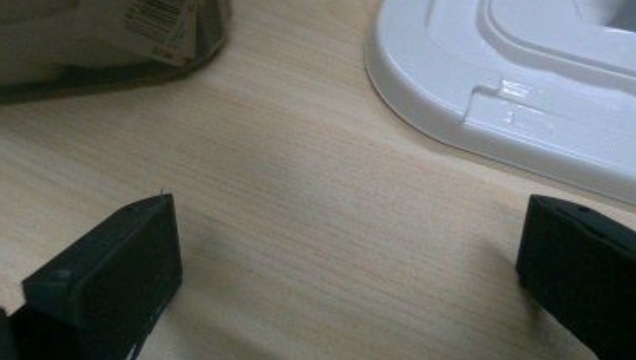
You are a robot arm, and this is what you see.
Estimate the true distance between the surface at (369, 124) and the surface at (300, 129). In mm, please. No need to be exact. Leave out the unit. 23
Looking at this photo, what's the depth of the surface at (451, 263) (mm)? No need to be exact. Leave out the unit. 99
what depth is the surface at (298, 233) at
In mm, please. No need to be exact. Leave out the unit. 103
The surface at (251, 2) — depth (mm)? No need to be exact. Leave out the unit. 150
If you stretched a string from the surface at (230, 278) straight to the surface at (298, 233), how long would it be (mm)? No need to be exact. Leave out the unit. 22
